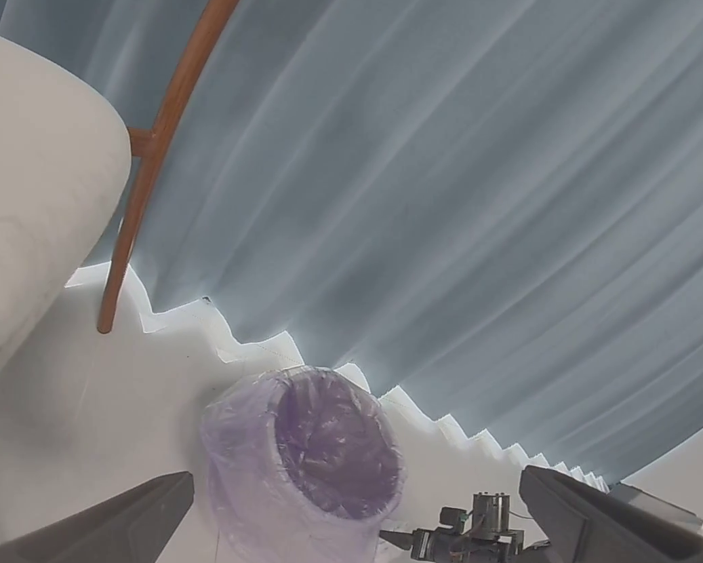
distance from camera to the spot at (x=345, y=523)?
Options: 53.0 cm | 35.7 cm
Answer: 35.7 cm
Not the pixel distance, the real one: how far is the spot at (x=345, y=523) from the spot at (x=438, y=207)?
Options: 51.9 cm | 27.6 cm
Answer: 51.9 cm
How far is the spot at (x=123, y=101) from where the picture was taken?
Options: 42.0 cm | 85.1 cm
Answer: 42.0 cm
Which has the larger distance to the camera, the spot at (x=258, y=337) or the spot at (x=438, y=207)?
Options: the spot at (x=438, y=207) | the spot at (x=258, y=337)
Answer: the spot at (x=258, y=337)
quick q: the spot at (x=617, y=105) farther from cam than the spot at (x=379, y=224)?
Options: No | Yes
Answer: No
the spot at (x=422, y=86) further than 79 cm from cam
Options: Yes | No
Answer: No
How far is the spot at (x=258, y=337) located from the spot at (x=123, y=101)?
Options: 50.7 cm | 13.6 cm | 21.1 cm | 32.7 cm
Answer: 50.7 cm
